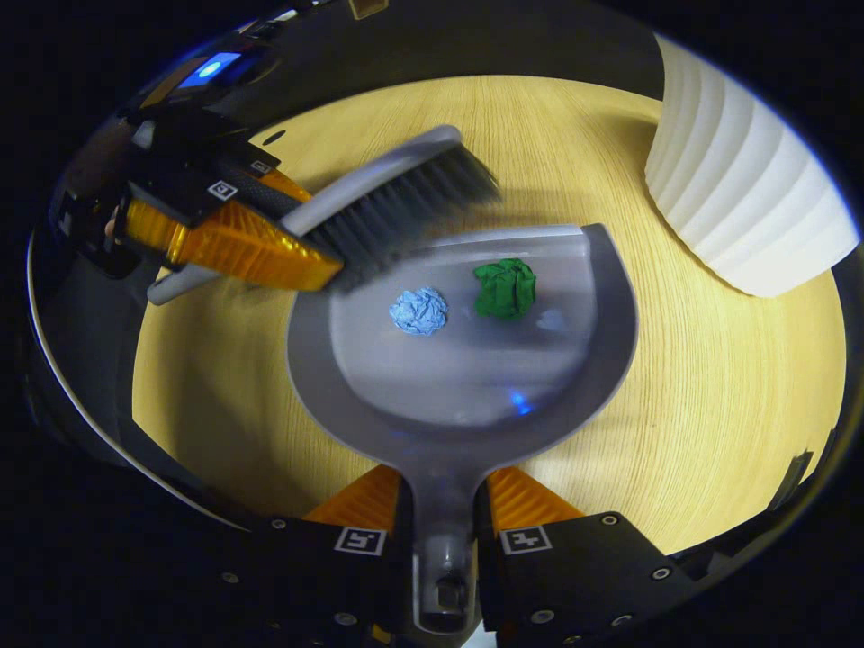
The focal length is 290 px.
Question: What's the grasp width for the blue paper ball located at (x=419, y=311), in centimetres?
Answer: 3.7 cm

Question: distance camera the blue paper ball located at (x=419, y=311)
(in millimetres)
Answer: 177 mm

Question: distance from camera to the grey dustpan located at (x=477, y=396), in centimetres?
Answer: 15.9 cm

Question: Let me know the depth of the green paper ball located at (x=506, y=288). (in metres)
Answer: 0.162 m

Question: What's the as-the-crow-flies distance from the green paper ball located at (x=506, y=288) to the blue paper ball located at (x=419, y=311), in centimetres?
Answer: 5.5 cm

